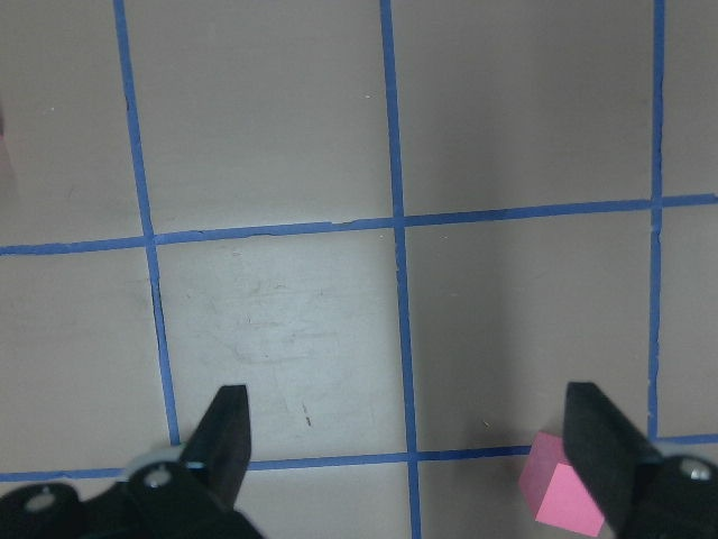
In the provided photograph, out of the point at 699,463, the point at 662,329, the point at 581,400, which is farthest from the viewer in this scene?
the point at 662,329

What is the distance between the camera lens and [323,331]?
1.659 ft

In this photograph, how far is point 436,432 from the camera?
0.519m

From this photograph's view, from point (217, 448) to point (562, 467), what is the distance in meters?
0.422

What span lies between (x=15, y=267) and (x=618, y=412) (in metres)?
0.548

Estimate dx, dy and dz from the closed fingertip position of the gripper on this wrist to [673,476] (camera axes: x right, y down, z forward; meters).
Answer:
(0.045, 0.000, -0.062)

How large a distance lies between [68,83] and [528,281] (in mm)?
460

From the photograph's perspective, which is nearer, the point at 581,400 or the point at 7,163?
the point at 581,400

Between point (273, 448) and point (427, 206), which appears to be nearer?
point (427, 206)

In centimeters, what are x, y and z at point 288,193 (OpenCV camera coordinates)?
(-7.3, -6.8, 48.6)

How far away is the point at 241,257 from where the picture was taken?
0.496 metres

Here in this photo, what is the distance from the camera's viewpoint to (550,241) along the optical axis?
48.9 cm

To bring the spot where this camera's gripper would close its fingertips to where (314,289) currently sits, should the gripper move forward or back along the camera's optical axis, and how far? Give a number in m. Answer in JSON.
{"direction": "forward", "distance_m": 0.341}

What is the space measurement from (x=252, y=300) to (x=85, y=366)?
0.591ft

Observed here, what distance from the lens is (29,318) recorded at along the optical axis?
507 millimetres

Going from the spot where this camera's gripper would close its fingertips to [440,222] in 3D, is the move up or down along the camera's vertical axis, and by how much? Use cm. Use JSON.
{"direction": "up", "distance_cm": 8.0}

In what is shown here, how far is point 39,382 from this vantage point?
0.518m

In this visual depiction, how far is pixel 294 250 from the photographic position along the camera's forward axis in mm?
494

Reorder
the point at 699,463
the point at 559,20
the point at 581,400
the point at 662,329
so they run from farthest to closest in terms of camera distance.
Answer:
the point at 662,329 → the point at 559,20 → the point at 581,400 → the point at 699,463

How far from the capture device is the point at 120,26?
0.466 metres

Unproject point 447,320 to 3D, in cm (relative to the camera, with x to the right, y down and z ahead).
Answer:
(7.6, 5.1, 50.2)

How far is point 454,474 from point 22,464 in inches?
17.27

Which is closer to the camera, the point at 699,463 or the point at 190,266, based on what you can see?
the point at 699,463

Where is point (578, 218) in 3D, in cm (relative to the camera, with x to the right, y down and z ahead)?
(19.5, -4.5, 48.6)

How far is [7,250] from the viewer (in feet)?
1.631

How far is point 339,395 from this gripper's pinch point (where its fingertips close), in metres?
0.369

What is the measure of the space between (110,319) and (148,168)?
0.150 metres
